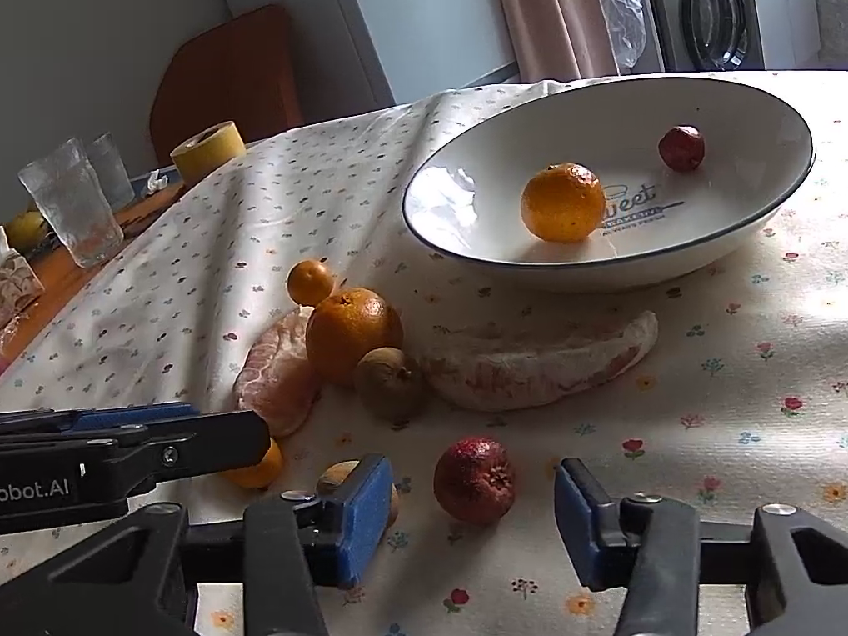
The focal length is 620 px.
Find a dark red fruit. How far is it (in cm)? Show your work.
Pixel: (474, 475)
Edges: (474, 437), (474, 523)
Span in pixels = 523 - 437 = 86 px
Actual span ≈ 2.6 cm
Distance from the camera = focal length * actual span / span in pixels = 620 * 2.6 / 86 = 18.7 cm
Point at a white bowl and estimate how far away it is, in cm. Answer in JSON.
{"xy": [668, 222], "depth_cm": 28.2}
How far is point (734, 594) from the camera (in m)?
0.138
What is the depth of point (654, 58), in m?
1.500
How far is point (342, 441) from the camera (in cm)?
23.6
